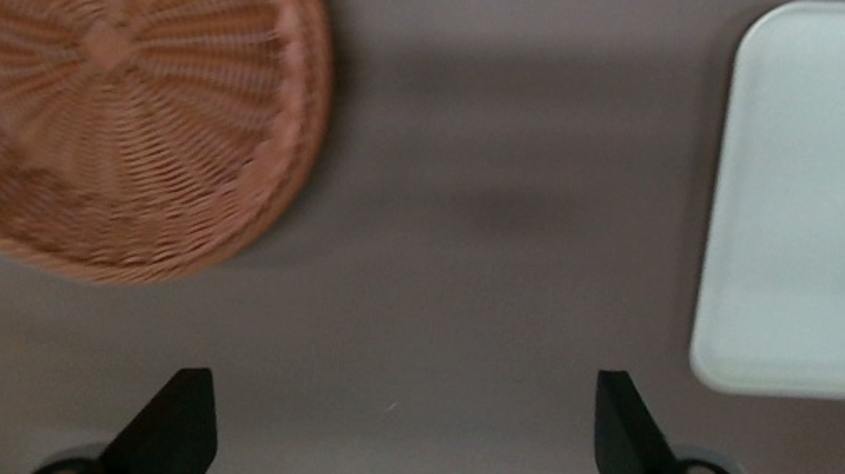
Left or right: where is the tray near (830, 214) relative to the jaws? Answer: right
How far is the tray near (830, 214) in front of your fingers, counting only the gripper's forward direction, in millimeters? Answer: 250
